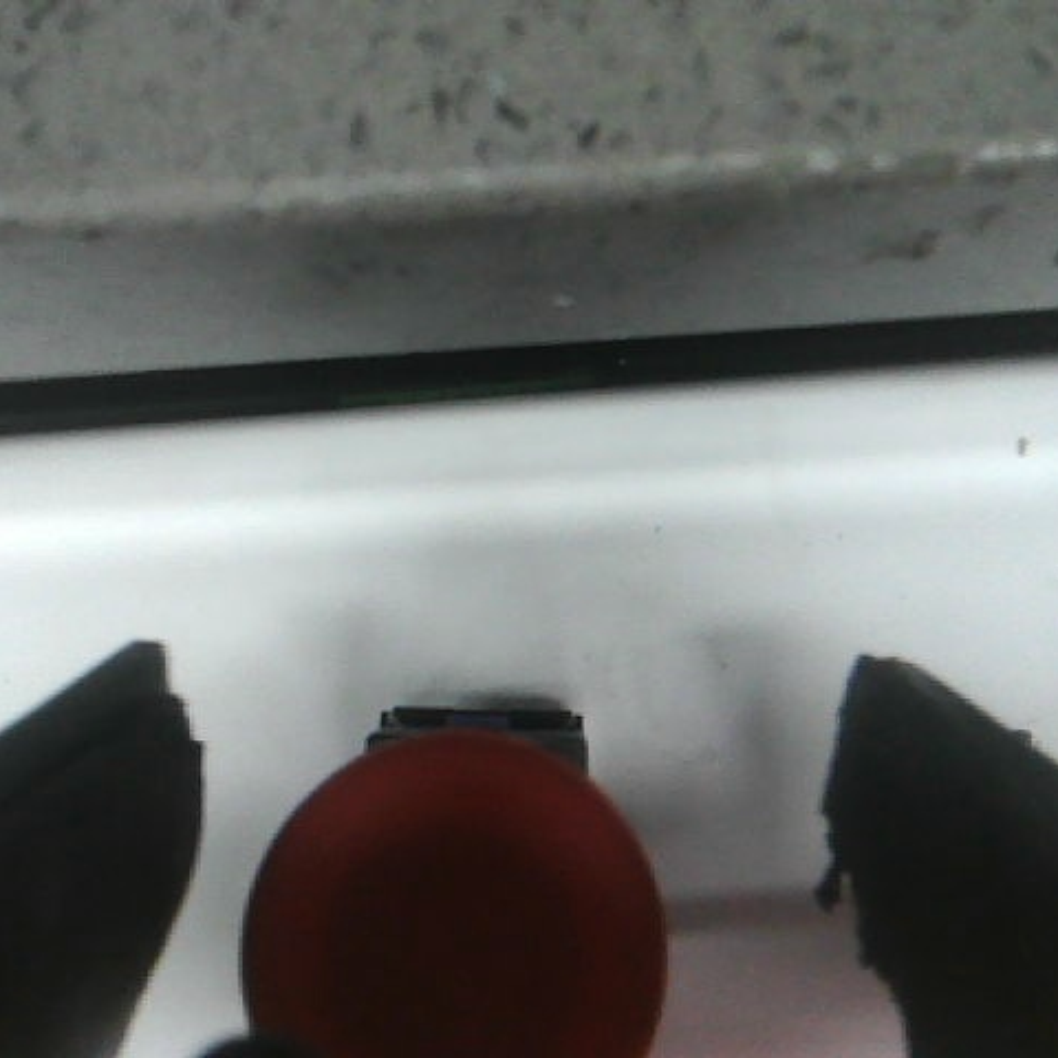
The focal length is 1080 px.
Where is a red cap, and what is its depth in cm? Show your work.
Pixel: (455, 913)
Edge pixels: (256, 879), (653, 879)
Size in the image = 653 - 256 = 397 px
True size: about 3.7 cm
Depth = focal length * true size / size in the image = 1080 * 3.7 / 397 = 10.1 cm
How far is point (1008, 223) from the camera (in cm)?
10.0
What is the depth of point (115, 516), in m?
0.18
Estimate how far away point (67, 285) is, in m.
0.10
